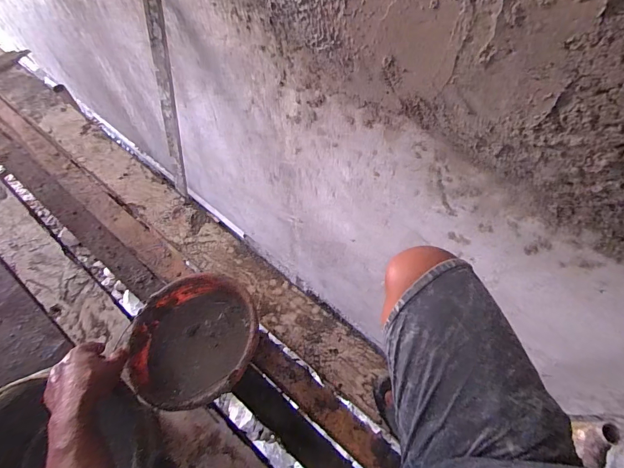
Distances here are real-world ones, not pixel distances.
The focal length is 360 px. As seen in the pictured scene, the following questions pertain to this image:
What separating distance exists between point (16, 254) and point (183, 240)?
438 mm

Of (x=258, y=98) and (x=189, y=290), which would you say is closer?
(x=189, y=290)

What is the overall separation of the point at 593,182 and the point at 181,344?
83.3 cm

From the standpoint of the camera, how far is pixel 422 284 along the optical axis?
46.1 centimetres

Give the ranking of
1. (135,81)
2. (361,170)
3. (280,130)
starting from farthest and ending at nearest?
(135,81) > (280,130) > (361,170)

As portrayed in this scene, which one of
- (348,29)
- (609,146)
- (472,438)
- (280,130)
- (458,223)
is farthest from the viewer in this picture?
(280,130)

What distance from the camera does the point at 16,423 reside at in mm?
628

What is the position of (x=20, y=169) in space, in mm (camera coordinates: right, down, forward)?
(-825, -181, 1005)

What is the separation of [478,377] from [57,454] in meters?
0.509

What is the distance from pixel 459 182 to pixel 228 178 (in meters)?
1.494

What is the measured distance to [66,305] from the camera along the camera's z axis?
0.854 meters

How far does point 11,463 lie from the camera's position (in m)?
0.640

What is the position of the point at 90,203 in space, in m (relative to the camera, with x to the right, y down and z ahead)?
(-0.622, -0.086, 0.999)

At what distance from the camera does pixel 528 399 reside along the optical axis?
1.433 feet

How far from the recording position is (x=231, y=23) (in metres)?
0.998

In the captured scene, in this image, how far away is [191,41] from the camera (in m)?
1.214

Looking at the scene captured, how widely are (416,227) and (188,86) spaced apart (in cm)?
109.0

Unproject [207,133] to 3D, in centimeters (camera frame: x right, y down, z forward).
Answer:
(-50.5, -48.8, 172.3)

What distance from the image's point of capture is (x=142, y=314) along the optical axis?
69.3cm

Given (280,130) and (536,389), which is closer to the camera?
(536,389)

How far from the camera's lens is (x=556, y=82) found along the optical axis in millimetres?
559

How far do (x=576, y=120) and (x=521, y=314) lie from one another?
68.6 centimetres

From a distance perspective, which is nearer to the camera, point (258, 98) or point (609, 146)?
point (609, 146)
